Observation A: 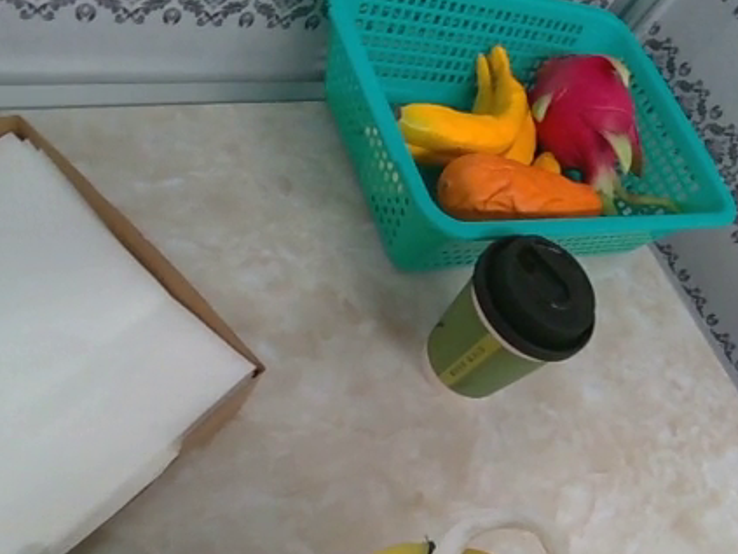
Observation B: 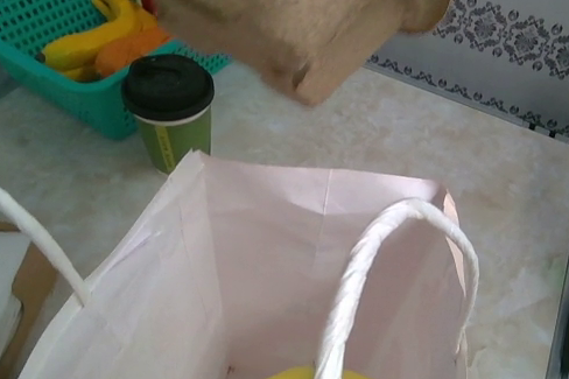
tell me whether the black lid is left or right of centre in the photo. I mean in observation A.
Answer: right
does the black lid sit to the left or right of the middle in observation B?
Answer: left
